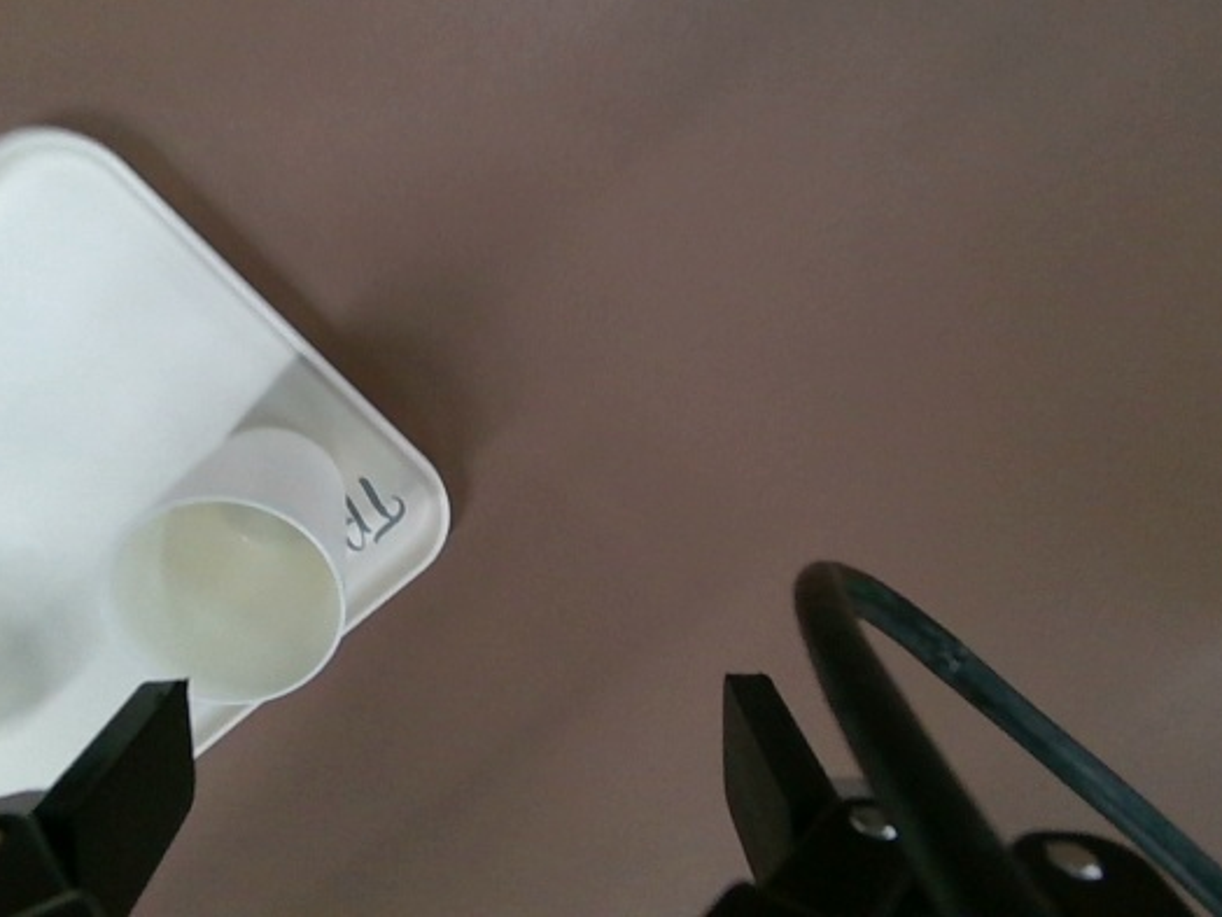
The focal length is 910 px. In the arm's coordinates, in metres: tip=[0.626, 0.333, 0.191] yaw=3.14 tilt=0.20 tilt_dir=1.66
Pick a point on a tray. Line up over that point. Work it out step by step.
Tray: at (52, 346)
Spot straight below the gripper: (472, 359)
Error right in the image ≈ -0.157 m
Error up in the image ≈ 0.012 m
Image right, in the arm's axes = (cos(yaw), sin(yaw)) = (cos(3.14), sin(3.14)) = (-1.000, 0.002)
Image up, in the arm's axes = (-sin(yaw), cos(yaw)) = (-0.002, -1.000)
Move = error right × image right + error up × image up = -0.157 × (-1.000, 0.002) + 0.012 × (-0.002, -1.000) = (0.157, -0.012) m
New position = tip + move = (0.626, 0.333) + (0.157, -0.012) = (0.783, 0.321) m
Length of the move = √(0.157² + (-0.012)²) = 0.157 m
Lined up before the move (within 0.02 m)? 0.157 ≥ 0.02, so no
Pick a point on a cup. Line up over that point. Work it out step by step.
Cup: at (222, 635)
Spot straight below the gripper: (472, 359)
Error right in the image ≈ -0.090 m
Error up in the image ≈ -0.081 m
Image right, in the arm's axes = (cos(yaw), sin(yaw)) = (cos(3.14), sin(3.14)) = (-1.000, 0.002)
Image up, in the arm's axes = (-sin(yaw), cos(yaw)) = (-0.002, -1.000)
Move = error right × image right + error up × image up = -0.090 × (-1.000, 0.002) + (-0.081) × (-0.002, -1.000) = (0.090, 0.081) m
New position = tip + move = (0.626, 0.333) + (0.090, 0.081) = (0.716, 0.414) m
Length of the move = √(0.090² + 0.081²) = 0.121 m
Lined up before the move (within 0.02 m)? 0.121 ≥ 0.02, so no
